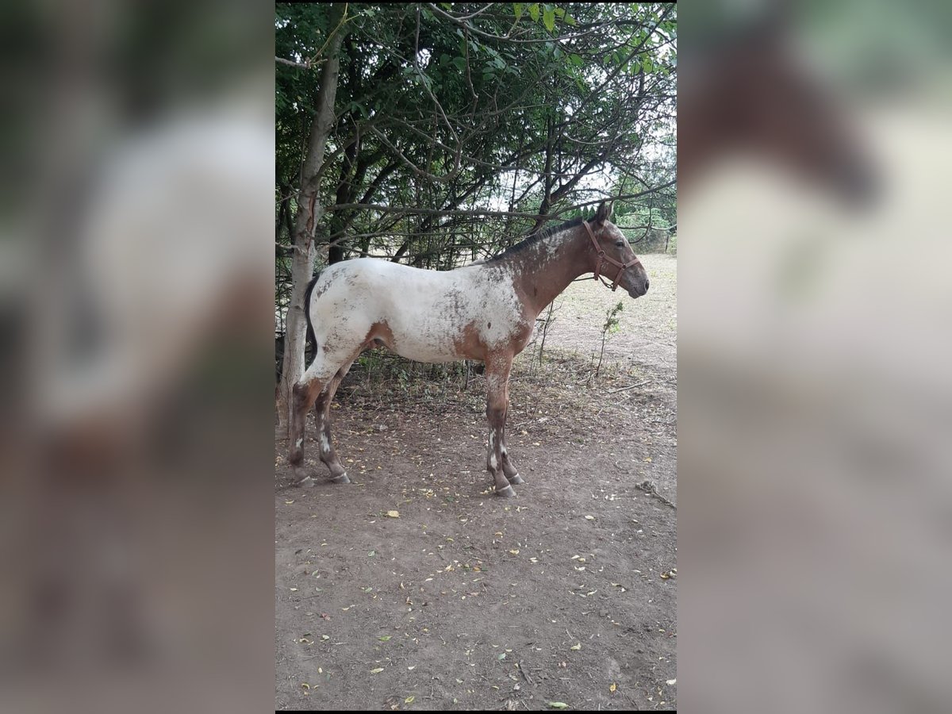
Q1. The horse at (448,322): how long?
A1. Approx. 200 centimeters

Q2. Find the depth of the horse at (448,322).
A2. Approx. 347 centimeters

